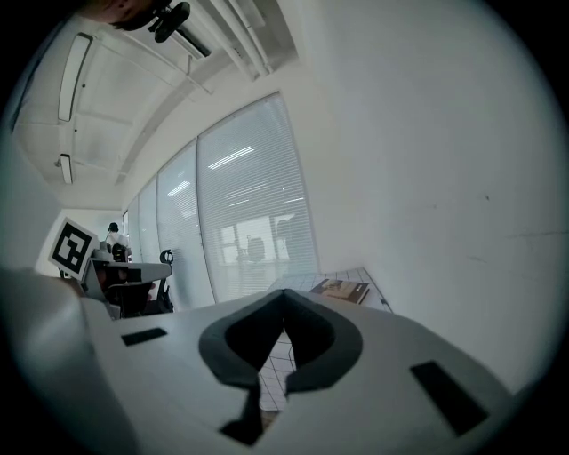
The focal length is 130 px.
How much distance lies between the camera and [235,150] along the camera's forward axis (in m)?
1.075

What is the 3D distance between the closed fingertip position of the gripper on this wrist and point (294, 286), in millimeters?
726

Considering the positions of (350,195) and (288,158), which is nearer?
(350,195)

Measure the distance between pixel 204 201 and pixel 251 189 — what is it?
553 mm

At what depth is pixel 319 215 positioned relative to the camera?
2.799 ft

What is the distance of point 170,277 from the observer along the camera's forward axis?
146.8 centimetres

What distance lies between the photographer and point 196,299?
129.5cm

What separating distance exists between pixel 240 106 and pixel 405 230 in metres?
1.618

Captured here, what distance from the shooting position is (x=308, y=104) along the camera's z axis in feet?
2.768

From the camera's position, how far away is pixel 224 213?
1118mm

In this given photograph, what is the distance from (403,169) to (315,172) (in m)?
0.660

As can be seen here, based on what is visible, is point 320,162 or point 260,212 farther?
point 260,212

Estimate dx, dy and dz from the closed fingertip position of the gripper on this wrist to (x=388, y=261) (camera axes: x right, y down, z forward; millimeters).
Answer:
(370, 72, 287)

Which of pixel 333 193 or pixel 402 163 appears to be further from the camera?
pixel 333 193

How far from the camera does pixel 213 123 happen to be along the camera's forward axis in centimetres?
113.7

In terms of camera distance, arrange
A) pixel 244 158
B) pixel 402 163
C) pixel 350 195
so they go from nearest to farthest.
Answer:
pixel 402 163
pixel 350 195
pixel 244 158

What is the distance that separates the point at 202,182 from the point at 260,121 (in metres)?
0.815

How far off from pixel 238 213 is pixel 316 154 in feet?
2.467

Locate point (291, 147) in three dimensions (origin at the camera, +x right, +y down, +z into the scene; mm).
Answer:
(52, -583, 921)

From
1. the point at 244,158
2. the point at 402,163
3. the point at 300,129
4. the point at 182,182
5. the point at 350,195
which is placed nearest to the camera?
the point at 402,163

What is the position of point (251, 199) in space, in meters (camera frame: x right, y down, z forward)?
(-0.261, -0.209, 1.032)

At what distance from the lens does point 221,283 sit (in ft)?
3.791

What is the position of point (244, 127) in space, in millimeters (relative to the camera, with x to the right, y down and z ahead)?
(-359, -902, 1044)

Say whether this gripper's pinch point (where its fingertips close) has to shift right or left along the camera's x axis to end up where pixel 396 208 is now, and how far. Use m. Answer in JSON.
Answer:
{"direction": "right", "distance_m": 0.317}

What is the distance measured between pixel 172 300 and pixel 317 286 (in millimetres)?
2153

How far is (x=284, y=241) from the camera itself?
0.961 m

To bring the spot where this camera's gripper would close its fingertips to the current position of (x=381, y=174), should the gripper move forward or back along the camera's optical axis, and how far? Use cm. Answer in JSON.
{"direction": "forward", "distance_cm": 24.5}
